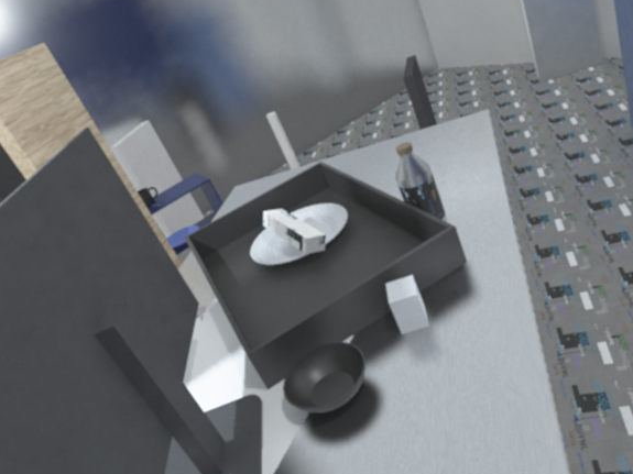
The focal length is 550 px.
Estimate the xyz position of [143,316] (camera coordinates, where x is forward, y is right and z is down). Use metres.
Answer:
(0.767, -0.239, 0.110)

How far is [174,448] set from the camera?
83.0 centimetres

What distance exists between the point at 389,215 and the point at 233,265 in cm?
39.0

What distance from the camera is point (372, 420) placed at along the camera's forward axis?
2.409 feet

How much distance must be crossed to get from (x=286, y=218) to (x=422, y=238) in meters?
0.314

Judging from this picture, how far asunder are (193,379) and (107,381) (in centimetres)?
36.4

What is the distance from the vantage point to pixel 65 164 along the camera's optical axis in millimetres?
724

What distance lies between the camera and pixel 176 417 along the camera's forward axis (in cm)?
69.7

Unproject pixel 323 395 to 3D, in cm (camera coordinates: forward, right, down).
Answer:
(80.6, 1.0, 23.2)

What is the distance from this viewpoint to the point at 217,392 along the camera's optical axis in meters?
0.919

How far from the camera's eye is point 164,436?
2.281ft

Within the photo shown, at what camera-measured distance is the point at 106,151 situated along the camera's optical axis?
7.073ft

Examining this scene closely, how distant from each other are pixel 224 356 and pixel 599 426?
3.767ft

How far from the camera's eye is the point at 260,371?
856 mm

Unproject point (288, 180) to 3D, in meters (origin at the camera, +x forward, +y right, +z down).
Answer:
(1.414, -0.070, -0.145)

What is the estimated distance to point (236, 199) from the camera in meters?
1.678

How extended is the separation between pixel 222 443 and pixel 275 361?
0.143 m
